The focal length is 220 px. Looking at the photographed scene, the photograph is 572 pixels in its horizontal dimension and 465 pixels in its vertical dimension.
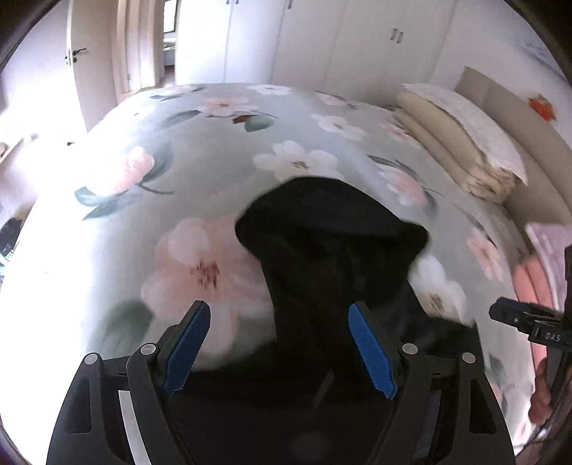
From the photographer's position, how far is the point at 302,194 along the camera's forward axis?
0.328 meters

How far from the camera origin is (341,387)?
210mm

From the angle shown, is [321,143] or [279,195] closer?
[279,195]

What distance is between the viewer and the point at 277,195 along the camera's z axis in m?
0.319

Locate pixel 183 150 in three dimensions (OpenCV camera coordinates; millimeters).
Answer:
(-230, -219, 445)

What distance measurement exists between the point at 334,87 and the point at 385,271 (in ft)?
5.716

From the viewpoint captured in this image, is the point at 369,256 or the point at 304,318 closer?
the point at 304,318

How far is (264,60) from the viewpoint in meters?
1.192

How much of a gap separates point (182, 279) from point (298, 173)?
0.319 m

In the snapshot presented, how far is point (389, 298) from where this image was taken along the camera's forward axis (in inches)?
10.68

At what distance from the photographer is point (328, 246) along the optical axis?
290 millimetres

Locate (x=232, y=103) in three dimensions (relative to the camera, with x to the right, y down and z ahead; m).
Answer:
(-0.179, -0.504, 0.659)

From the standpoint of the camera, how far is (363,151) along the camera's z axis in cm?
59.3

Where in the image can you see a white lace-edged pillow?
[481,128]

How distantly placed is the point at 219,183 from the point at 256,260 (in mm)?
180

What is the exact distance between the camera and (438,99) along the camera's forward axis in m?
0.661

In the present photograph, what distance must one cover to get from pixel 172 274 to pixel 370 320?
0.269m

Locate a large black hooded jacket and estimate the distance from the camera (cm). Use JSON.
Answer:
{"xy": [333, 250], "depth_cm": 29.1}

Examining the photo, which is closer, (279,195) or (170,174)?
(279,195)
